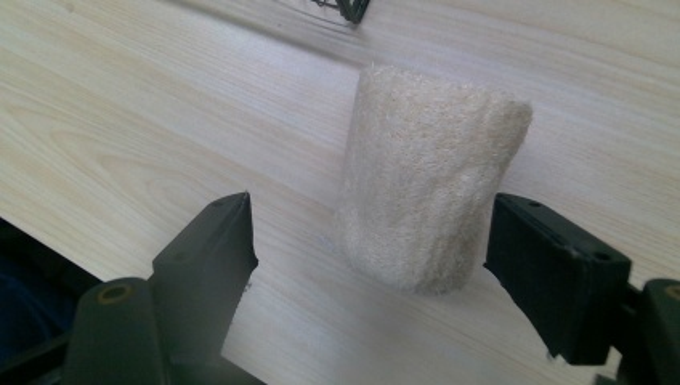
Prompt: Any idea how wide the fuzzy cream roll is (metres)? A rough figure will do.
Response: That'd be about 0.05 meters.

